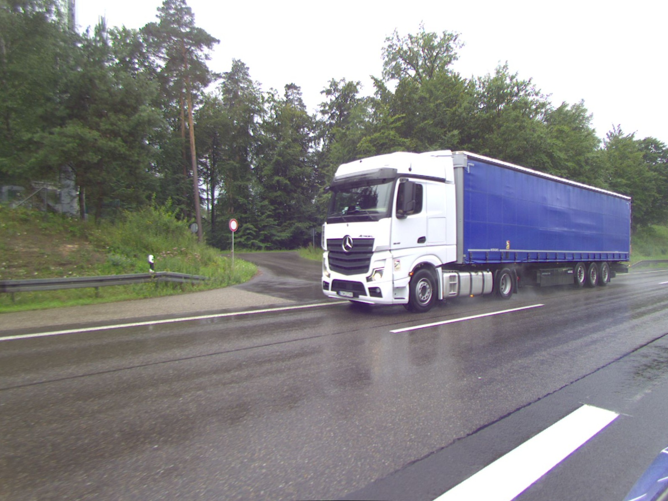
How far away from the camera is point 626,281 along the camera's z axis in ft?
62.2

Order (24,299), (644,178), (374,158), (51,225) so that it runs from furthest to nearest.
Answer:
1. (644,178)
2. (51,225)
3. (24,299)
4. (374,158)

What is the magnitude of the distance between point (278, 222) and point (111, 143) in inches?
1748

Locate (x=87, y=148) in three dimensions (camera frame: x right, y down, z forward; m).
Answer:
(-8.48, -3.37, 14.42)

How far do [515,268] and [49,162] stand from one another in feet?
50.2

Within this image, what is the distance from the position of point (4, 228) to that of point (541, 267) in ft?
57.1

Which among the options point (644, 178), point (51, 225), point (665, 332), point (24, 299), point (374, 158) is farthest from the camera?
point (644, 178)

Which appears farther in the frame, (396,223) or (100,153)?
(100,153)

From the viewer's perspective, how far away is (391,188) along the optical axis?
38.3 ft

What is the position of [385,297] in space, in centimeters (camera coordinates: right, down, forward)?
(118, 103, 938)

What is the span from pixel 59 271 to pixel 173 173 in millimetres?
52528

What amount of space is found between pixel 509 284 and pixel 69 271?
13857 mm

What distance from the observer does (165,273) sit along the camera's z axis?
46.7ft

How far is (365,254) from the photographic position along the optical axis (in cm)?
973

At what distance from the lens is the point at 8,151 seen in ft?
51.8

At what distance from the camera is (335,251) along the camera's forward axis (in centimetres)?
1082

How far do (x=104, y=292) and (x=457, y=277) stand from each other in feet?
34.1

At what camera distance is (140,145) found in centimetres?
1650

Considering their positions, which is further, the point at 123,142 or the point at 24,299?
the point at 123,142

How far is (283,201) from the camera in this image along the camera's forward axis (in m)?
57.8

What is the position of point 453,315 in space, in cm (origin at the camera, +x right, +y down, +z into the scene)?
(272, 140, 935)

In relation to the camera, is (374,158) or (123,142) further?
(123,142)

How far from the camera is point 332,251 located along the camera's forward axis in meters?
11.0
